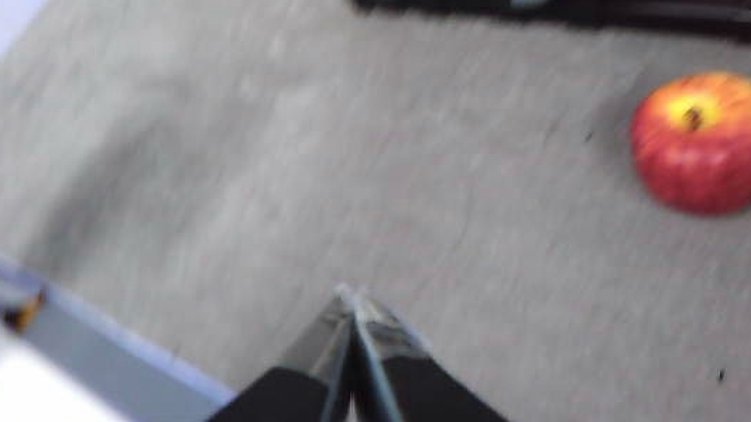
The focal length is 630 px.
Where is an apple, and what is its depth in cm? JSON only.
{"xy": [705, 131], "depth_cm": 32.1}
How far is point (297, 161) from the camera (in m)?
0.52
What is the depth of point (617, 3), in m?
0.44
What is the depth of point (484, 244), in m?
0.41
